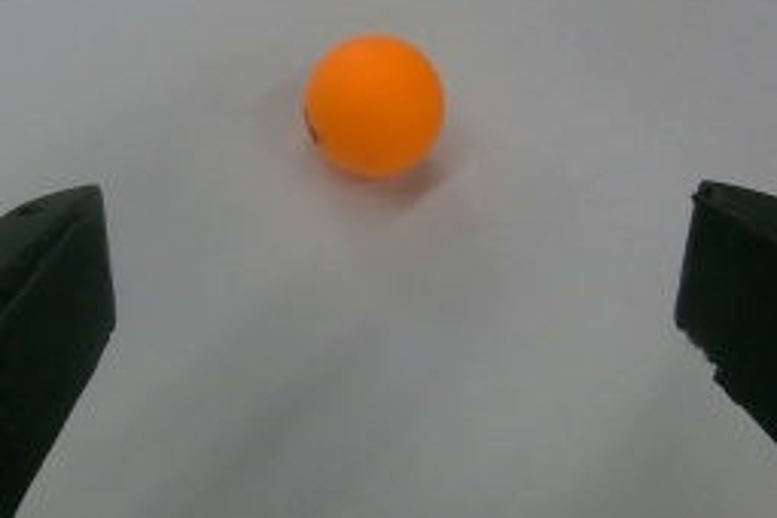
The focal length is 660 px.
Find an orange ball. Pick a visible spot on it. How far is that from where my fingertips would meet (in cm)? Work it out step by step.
Where the fingertips would meet: at (385, 217), depth ≈ 11.4 cm
Orange ball: at (376, 95), depth ≈ 17.5 cm
Forward = object depth - fingertip depth = 17.5 - 11.4 = 6.1 cm
Right of the fingertips ≈ 0.3 cm
Down from the fingertips ≈ -2.8 cm
Total distance = √(forward² + right² + down²) = √(6.1² + 0.3² + (-2.8)²) = 6.7 cm
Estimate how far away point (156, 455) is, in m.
0.15
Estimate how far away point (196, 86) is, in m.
0.22
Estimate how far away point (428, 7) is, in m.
0.25
